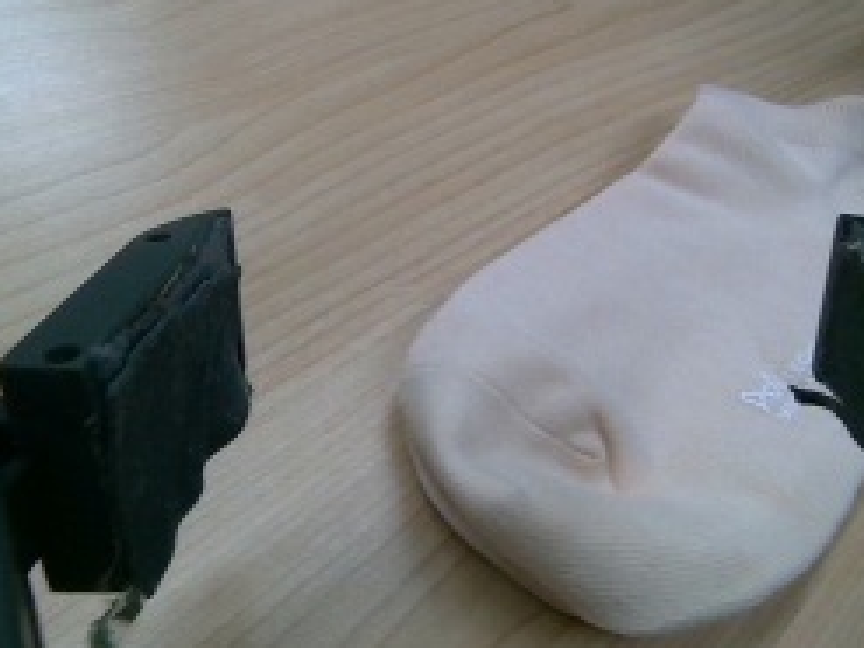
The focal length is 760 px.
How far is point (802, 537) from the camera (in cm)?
13.3
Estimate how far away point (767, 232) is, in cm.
19.5
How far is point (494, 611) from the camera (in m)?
0.126
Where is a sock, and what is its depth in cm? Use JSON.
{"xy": [627, 464], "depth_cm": 14.2}
